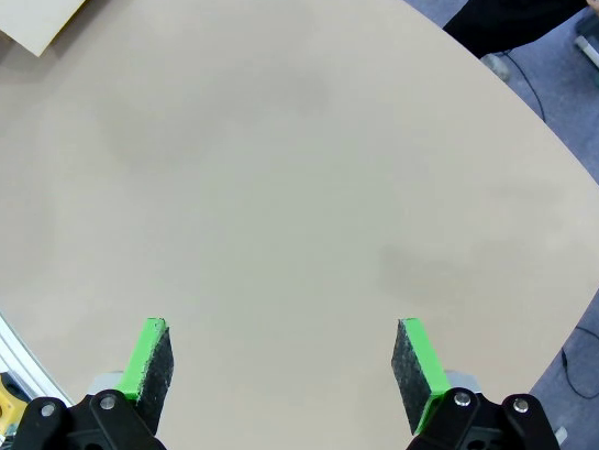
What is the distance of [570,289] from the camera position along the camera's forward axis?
375 millimetres

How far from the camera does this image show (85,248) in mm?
386

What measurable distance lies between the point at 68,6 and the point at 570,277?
678 millimetres

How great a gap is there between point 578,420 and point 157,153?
1692 millimetres

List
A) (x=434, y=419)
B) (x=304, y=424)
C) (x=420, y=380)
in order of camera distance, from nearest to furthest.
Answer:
1. (x=434, y=419)
2. (x=420, y=380)
3. (x=304, y=424)

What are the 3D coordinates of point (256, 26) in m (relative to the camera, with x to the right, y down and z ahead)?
(-0.047, -0.221, 0.404)

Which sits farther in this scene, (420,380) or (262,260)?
(262,260)

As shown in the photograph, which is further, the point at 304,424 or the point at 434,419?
the point at 304,424

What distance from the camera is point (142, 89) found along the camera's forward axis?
0.39 m

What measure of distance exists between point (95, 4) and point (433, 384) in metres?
0.55

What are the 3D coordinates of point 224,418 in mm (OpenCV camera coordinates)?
(-76, 198, 368)

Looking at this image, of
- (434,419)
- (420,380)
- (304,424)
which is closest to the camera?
(434,419)

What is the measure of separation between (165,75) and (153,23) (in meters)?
0.08

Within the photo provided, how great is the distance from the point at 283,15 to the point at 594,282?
47.5cm

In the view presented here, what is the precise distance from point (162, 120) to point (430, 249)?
308 millimetres

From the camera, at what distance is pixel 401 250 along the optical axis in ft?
1.25

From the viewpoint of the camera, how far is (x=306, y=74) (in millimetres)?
398

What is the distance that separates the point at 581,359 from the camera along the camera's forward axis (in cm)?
117.4

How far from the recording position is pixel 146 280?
1.253 ft

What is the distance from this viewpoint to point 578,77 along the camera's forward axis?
1.25 metres

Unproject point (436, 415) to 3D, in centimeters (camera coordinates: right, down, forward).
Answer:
(3.5, 4.8, 8.8)

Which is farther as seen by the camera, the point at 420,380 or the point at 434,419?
the point at 420,380

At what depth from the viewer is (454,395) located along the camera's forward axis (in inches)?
3.74
